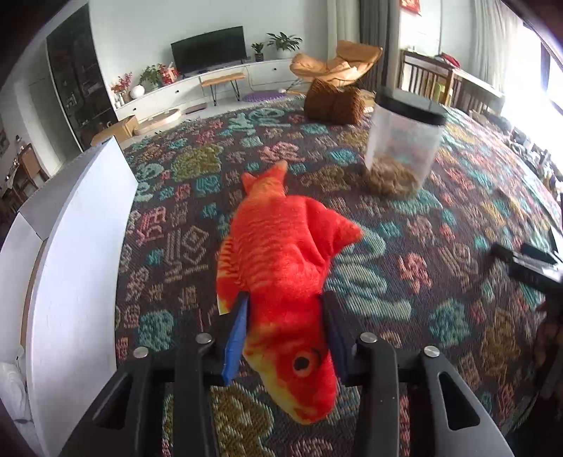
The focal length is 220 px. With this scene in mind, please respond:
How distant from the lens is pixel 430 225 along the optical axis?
20.0 centimetres

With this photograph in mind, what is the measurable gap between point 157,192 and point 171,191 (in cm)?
2.5

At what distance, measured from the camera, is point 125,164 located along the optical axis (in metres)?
0.256

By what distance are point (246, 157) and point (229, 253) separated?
198mm

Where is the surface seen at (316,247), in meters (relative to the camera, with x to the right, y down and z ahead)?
(0.020, 0.004, 0.136)

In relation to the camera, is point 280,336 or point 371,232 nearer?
point 280,336

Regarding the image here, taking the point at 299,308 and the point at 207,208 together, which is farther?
the point at 207,208

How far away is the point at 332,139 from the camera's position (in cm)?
31.2

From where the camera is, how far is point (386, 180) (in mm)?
221

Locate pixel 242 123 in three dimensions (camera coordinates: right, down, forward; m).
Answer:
(-0.081, -0.229, 0.372)

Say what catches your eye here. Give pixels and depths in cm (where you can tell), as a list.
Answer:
- patterned cloth (405, 281): 16.6 cm
- white box (70, 246)
- fish (282, 267): 11.7 cm

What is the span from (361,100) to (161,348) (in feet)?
1.505

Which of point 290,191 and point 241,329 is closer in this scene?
point 241,329

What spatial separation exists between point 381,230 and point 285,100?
1.433ft

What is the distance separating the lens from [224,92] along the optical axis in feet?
6.879

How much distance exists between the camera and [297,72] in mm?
1538

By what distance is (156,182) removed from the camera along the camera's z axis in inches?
10.96

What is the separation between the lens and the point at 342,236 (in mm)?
143
